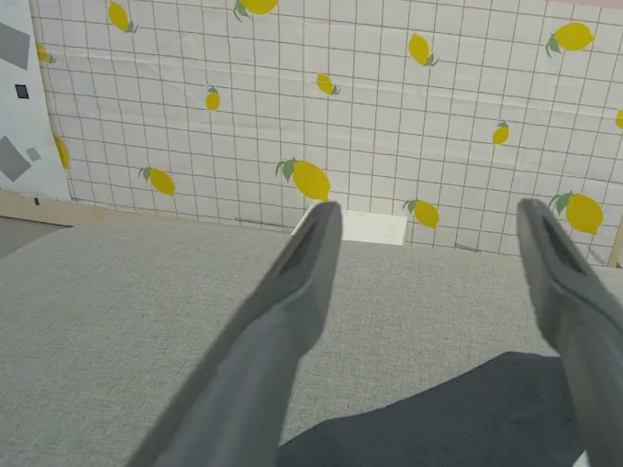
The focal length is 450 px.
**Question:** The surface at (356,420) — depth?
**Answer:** Its depth is about 11.0 inches.

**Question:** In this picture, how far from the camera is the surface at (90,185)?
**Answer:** About 45.3 inches.

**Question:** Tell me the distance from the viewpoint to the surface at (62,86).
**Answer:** Around 40.8 inches.

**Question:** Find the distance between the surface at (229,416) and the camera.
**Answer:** About 2.7 inches from the camera.

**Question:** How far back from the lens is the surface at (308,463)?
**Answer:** Roughly 10.2 inches from the viewpoint.

